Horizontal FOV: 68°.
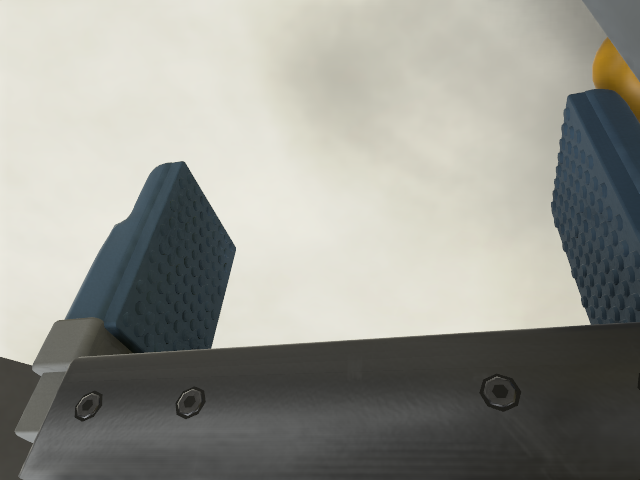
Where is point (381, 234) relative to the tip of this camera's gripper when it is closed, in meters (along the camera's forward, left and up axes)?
(0.100, -0.016, -0.012)

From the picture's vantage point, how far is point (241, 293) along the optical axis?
0.909 ft

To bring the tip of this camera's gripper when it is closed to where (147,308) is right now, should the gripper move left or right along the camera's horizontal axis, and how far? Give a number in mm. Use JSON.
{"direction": "left", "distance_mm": 52}

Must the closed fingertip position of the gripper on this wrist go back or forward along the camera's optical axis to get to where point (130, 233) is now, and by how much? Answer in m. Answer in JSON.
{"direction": "back", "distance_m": 0.019}

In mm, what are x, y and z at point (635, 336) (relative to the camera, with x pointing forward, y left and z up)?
(59, -40, -12)

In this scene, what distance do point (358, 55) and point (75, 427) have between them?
13.9 centimetres

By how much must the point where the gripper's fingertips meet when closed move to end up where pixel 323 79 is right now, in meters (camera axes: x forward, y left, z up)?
(0.040, 0.013, 0.043)

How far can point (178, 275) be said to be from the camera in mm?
118

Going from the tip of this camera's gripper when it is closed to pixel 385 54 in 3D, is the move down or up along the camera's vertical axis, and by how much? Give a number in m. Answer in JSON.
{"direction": "up", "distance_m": 0.049}

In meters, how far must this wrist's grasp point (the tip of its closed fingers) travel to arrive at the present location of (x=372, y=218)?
0.093

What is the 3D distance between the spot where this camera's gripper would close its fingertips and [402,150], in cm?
6.8

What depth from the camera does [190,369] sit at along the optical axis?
0.240ft

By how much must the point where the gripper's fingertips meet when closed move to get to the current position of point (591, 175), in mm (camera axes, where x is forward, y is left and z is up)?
(-35, -41, -2)

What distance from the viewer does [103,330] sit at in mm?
94

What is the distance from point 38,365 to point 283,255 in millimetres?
163

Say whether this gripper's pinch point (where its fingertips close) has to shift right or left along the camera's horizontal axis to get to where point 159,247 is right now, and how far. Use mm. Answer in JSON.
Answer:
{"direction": "left", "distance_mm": 52}

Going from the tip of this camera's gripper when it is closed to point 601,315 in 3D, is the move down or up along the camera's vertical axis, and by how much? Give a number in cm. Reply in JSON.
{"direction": "down", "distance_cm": 3.1}

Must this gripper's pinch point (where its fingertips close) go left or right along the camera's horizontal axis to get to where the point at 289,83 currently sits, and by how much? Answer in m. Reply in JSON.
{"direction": "left", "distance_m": 0.025}

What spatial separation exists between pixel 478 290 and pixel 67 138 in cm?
21.4

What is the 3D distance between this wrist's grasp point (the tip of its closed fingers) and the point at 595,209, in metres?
0.056
